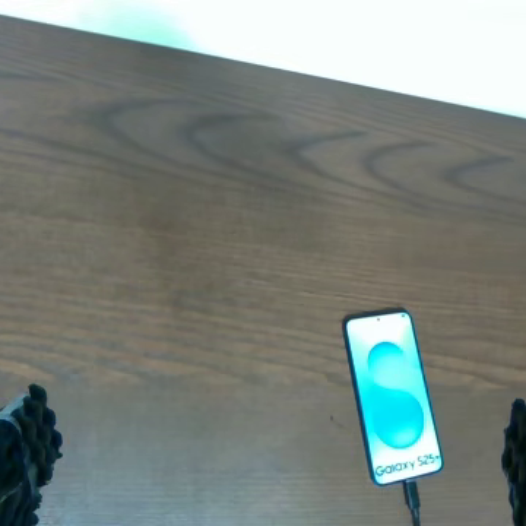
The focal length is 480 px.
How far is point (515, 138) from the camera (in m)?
0.62
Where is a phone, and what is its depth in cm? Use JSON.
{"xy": [386, 364], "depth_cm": 47.1}
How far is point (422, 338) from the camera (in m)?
0.50
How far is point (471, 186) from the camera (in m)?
0.57
